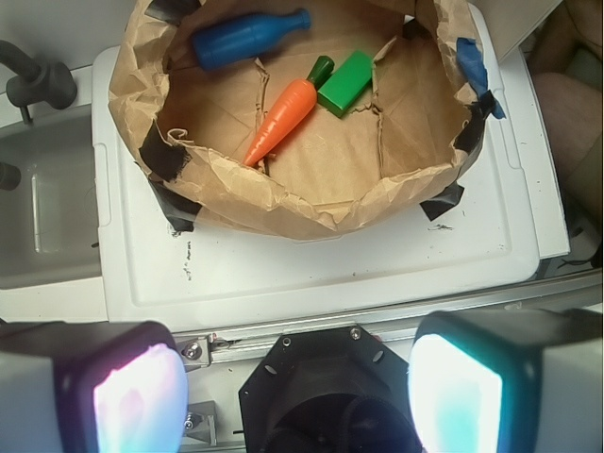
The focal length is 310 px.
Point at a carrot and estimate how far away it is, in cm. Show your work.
Position in the image: (279, 120)
Edge pixels: (276, 100), (298, 122)
Size in pixels = √((298 - 276)² + (122 - 100)²) = 31 px
True size ≈ 2.7 cm
Distance from the camera = focal length · true size / size in pixels = 310 · 2.7 / 31 = 27.0 cm
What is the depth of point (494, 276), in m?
0.277
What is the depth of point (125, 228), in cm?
29.2
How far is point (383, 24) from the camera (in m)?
0.292
